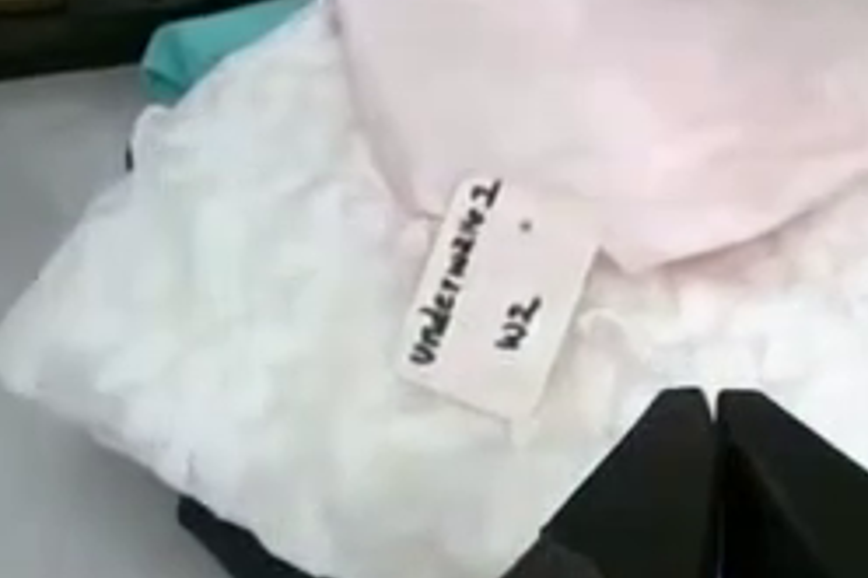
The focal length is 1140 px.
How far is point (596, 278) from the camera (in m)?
0.28
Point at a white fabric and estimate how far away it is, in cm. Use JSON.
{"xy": [600, 61], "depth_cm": 29.5}
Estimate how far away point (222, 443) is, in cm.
25.3
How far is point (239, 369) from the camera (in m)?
0.26
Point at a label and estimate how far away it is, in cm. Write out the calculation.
Position in the image: (512, 253)
Opposite edges: (458, 402), (535, 195)
Size in the image = sqrt((535 - 458)**2 + (402 - 195)**2) = 221 px
Physical size ~ 5.5 cm
Distance = focal length * physical size / size in the image = 1140 * 5.5 / 221 = 28.4 cm
